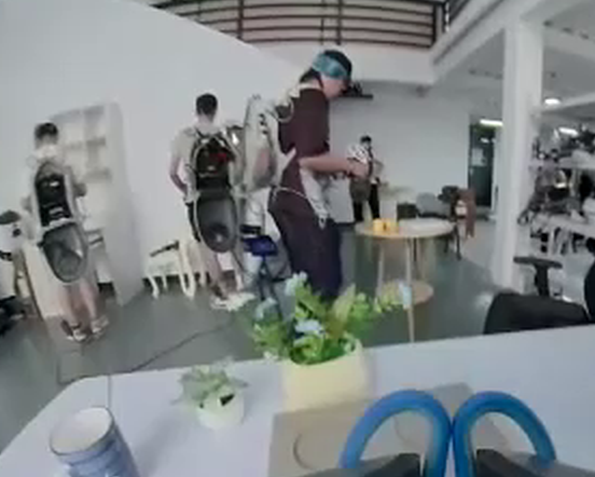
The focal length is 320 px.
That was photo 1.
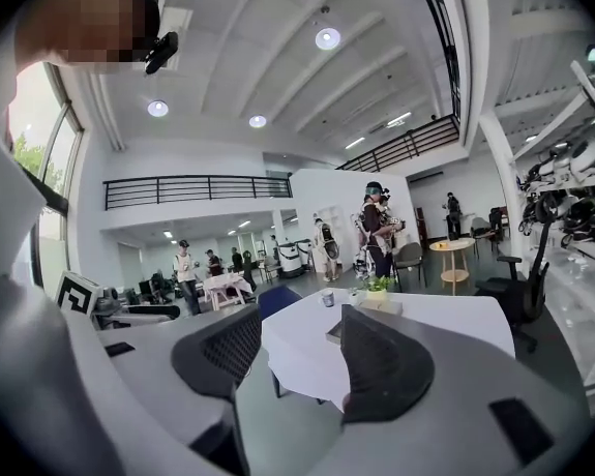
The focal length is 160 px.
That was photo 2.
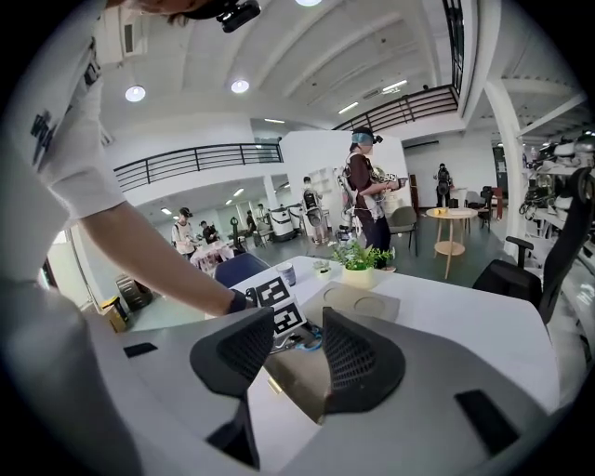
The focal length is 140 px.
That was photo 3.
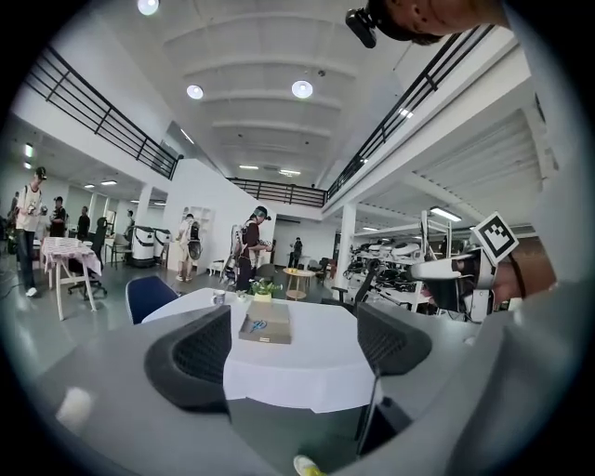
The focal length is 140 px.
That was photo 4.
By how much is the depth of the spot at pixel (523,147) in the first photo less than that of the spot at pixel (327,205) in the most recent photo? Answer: 2.66 meters
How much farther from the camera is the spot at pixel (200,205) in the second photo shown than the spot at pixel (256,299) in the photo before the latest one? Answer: 3.80 meters
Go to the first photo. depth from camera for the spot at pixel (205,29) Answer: approximately 3.26 meters
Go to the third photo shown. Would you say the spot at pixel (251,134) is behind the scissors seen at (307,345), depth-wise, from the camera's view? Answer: yes
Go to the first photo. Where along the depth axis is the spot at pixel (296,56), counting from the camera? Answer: approximately 4.61 meters
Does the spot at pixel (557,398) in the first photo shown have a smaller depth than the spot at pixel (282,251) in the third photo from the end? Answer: yes
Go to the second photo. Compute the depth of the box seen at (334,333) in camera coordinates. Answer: approximately 0.64 meters
